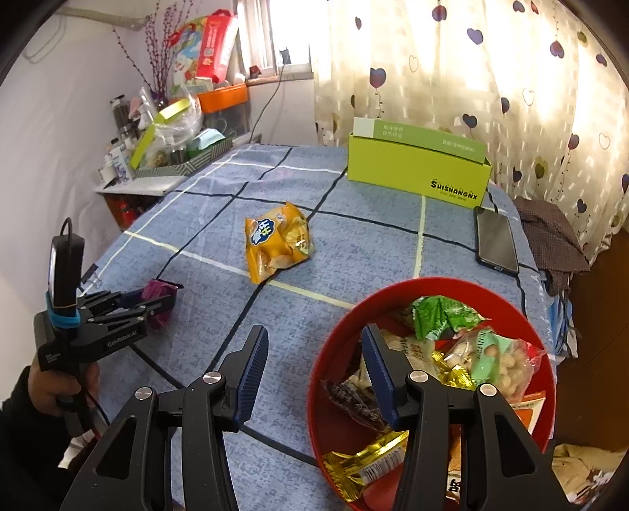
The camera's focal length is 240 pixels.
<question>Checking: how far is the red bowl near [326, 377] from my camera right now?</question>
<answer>0.178 meters</answer>
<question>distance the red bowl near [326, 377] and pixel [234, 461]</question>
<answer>0.113 meters</answer>
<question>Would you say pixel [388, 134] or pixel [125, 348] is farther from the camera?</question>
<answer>pixel [388, 134]</answer>
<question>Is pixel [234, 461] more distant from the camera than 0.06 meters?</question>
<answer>yep</answer>
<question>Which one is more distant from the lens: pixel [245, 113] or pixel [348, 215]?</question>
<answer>pixel [245, 113]</answer>
